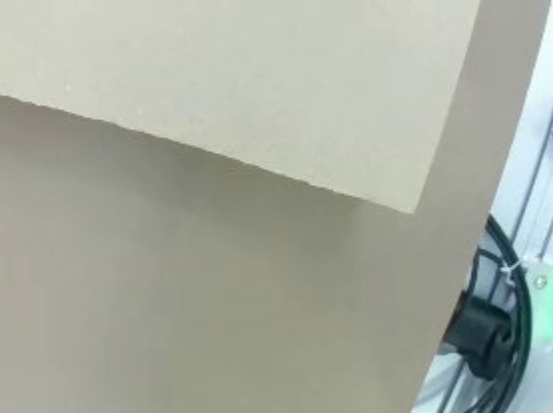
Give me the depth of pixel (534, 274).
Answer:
54.1cm
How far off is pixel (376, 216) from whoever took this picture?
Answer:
38.1cm
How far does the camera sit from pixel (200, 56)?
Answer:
23.1cm
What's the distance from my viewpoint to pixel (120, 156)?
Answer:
36.2cm
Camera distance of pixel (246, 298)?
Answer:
38.4cm
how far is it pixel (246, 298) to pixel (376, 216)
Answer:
8.2cm
